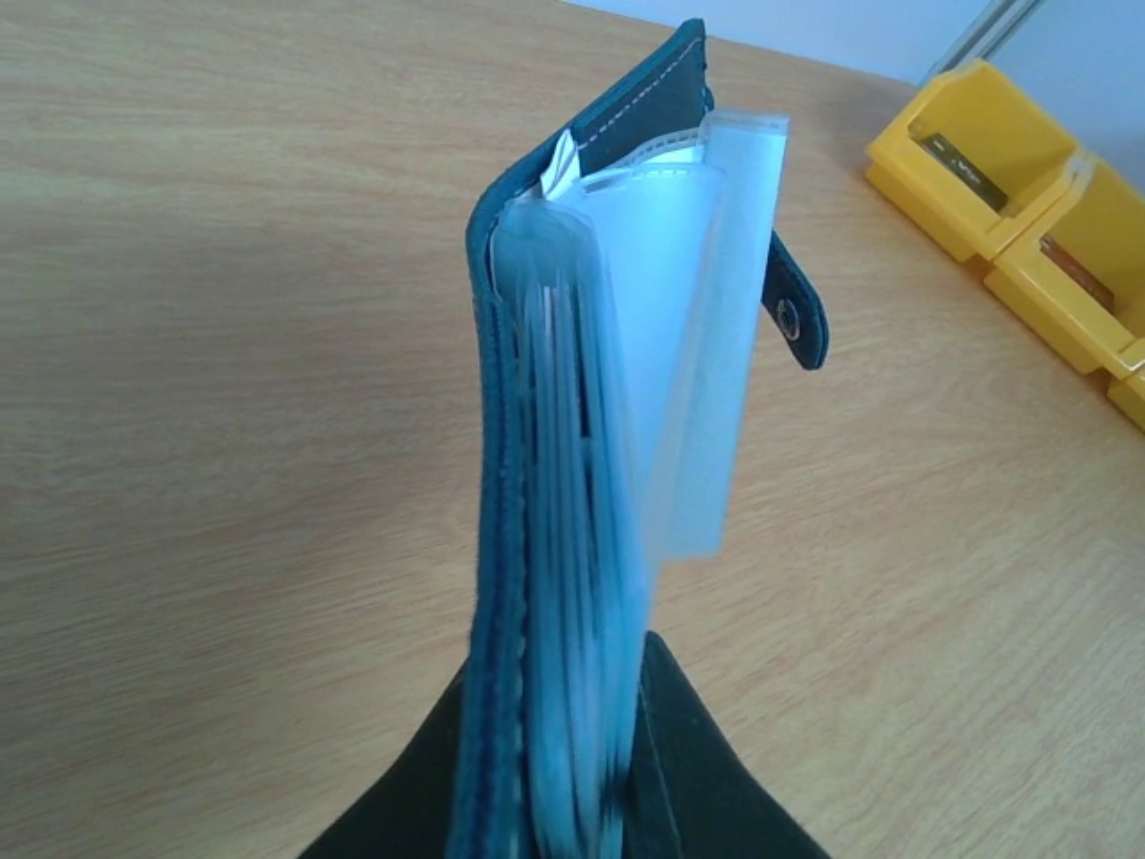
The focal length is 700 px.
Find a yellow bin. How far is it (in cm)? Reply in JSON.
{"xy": [972, 160], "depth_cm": 61.4}
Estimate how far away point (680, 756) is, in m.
0.061
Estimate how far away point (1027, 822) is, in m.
0.271
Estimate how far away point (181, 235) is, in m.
0.252
